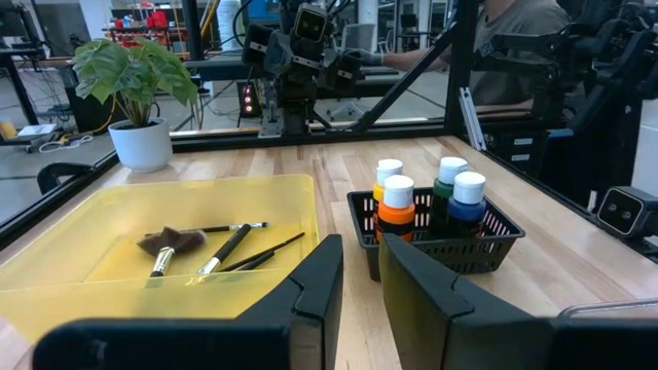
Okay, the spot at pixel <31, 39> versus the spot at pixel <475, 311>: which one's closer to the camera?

the spot at pixel <475, 311>

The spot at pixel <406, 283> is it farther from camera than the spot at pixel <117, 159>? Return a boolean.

false

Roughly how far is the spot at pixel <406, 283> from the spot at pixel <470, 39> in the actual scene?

approx. 29.0 inches

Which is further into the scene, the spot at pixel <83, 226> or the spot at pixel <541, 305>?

the spot at pixel <83, 226>

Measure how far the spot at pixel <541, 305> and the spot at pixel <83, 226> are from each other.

approx. 18.3 inches

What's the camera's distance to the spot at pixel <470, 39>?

approx. 26.8 inches

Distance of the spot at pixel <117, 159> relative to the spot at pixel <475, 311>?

approx. 30.2 inches

